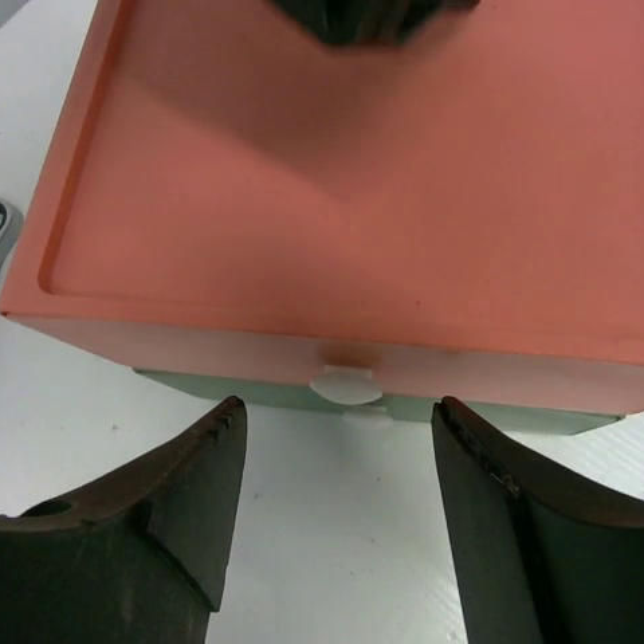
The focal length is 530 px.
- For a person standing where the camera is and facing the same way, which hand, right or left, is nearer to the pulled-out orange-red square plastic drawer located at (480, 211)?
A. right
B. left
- A.
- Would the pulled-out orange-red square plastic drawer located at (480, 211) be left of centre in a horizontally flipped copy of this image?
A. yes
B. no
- A.
